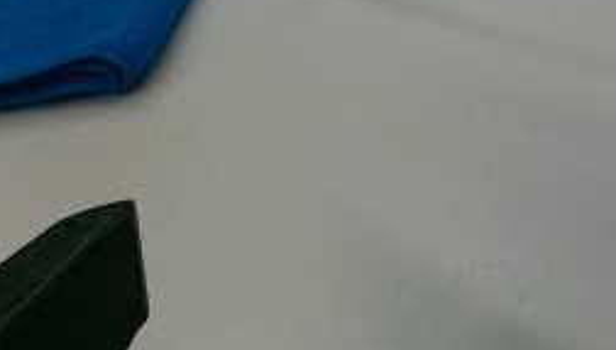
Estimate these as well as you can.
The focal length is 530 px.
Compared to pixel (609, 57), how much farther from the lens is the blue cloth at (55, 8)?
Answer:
4.9 inches
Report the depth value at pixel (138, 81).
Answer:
10.5 inches
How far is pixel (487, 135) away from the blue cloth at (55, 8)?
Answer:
10.0 inches
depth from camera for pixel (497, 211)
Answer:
6.3 inches
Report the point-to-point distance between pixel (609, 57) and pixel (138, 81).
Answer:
8.2 inches
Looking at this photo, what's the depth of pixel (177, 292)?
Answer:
7.0 inches
